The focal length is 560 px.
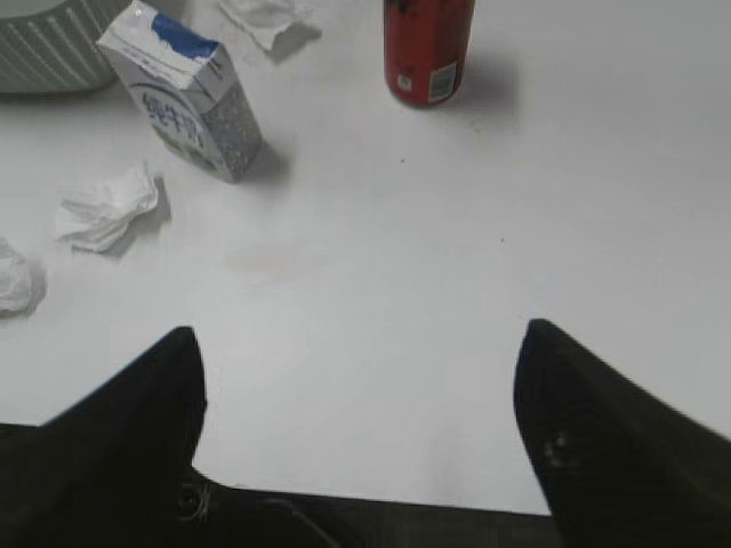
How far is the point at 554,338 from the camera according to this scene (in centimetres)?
10.7

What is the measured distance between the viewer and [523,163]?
38.2 centimetres

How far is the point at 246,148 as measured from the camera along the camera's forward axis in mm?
377

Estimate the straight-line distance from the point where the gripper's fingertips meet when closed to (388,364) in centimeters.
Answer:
22.2

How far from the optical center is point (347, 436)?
32.6cm

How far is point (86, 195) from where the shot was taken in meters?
0.37

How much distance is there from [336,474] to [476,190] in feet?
0.66

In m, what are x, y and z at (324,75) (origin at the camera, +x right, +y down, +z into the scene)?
(-0.032, -0.132, 0.417)

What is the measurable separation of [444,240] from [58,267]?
256mm

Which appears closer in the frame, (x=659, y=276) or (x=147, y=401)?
(x=147, y=401)

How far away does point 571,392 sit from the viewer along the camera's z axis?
9.4 cm

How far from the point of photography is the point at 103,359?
1.151ft

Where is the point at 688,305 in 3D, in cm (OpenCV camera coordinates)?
(19.3, 3.2, 34.1)

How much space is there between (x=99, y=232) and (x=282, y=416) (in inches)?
6.67

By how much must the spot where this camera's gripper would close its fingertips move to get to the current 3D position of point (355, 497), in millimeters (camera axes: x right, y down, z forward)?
(-6, 111, 194)

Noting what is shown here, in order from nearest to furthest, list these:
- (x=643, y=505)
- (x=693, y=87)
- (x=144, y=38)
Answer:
1. (x=643, y=505)
2. (x=144, y=38)
3. (x=693, y=87)

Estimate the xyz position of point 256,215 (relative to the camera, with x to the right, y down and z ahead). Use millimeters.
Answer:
(-76, -26, 379)

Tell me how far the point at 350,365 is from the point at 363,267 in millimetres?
63

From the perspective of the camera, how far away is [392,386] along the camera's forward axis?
0.33 metres

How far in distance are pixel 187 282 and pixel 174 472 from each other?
10.78 inches

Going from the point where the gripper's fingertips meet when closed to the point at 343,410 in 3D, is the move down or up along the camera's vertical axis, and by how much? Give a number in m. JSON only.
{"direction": "down", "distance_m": 0.067}

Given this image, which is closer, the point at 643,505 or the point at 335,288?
the point at 643,505

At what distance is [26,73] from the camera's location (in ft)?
1.26

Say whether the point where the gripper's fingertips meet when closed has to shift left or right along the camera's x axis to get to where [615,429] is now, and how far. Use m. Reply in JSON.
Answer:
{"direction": "right", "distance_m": 0.036}

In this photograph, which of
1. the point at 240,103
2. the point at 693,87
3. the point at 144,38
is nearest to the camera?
the point at 144,38

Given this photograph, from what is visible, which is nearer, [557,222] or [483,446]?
[483,446]

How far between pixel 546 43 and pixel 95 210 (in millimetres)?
338
